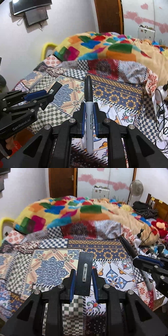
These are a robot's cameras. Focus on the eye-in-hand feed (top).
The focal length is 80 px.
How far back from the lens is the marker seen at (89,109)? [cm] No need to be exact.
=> About 11 cm
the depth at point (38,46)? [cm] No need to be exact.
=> About 108 cm
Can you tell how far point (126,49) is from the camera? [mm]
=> About 408 mm
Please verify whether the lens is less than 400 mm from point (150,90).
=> Yes
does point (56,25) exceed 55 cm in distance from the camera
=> Yes
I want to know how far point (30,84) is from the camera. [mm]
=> About 454 mm
